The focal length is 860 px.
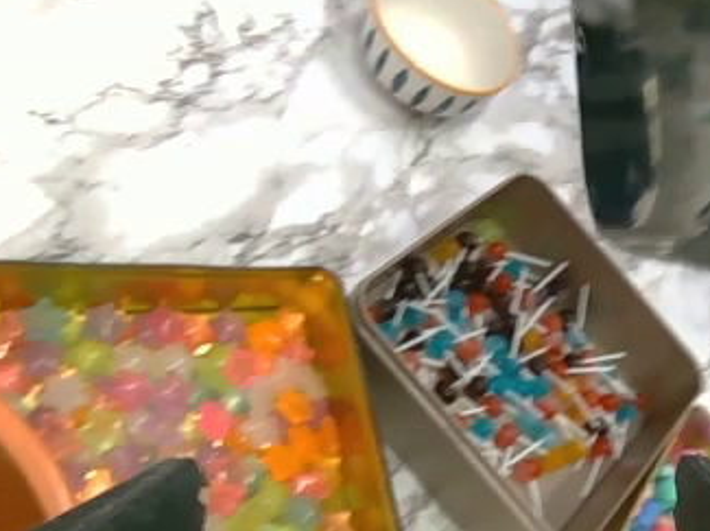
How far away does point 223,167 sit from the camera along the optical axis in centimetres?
52.1

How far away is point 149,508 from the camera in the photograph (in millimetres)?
127

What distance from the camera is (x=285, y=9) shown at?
608mm

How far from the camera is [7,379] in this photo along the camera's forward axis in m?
0.395

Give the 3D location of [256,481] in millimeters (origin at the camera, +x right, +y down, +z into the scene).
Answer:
(-48, 106, 419)

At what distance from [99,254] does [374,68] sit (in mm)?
229

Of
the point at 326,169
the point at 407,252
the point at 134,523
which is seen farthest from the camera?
the point at 326,169

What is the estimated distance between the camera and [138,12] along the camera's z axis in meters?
0.553

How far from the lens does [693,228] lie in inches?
11.14

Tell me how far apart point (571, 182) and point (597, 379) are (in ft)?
0.569

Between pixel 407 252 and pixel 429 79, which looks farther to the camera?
pixel 429 79

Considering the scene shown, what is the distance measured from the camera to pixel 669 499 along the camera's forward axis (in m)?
0.509

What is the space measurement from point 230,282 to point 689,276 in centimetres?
39.7

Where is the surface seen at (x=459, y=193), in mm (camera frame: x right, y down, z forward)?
(73, -49, 594)

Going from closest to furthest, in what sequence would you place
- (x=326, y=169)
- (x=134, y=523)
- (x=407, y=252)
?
(x=134, y=523), (x=407, y=252), (x=326, y=169)

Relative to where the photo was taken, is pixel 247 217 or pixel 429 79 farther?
pixel 429 79

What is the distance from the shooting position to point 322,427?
443 mm

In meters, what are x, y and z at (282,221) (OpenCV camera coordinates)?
(-0.041, -0.024, 0.519)

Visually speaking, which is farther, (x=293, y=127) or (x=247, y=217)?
(x=293, y=127)

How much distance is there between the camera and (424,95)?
0.574 metres

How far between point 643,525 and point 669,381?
0.100 meters

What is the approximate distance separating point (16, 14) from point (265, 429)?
272 mm

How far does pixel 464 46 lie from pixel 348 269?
0.207m
